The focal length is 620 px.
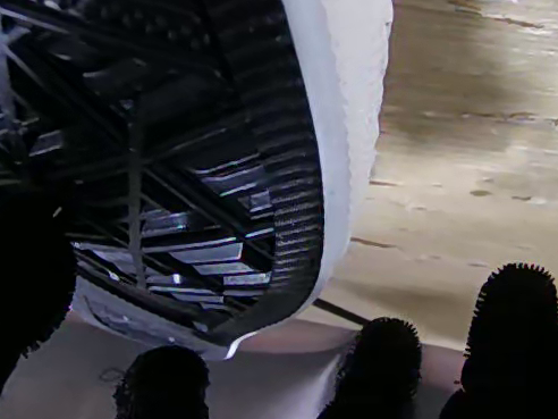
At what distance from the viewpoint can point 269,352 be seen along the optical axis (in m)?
0.50

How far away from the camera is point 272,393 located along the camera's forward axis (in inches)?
19.26

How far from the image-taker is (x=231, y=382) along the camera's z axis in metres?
0.50

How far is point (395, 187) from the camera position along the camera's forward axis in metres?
0.19

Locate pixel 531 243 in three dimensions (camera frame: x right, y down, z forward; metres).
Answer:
(0.085, 0.011, 0.207)

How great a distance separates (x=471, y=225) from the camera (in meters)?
0.20

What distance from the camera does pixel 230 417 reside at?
49.0 centimetres

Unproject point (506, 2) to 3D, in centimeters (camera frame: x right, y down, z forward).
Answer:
(3.8, -3.4, 10.0)

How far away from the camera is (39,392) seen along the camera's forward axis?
522 millimetres

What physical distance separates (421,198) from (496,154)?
43 mm

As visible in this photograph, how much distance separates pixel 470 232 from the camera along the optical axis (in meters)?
0.21

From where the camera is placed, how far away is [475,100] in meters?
0.13

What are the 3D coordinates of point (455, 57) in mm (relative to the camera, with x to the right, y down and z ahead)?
(34, -30, 118)
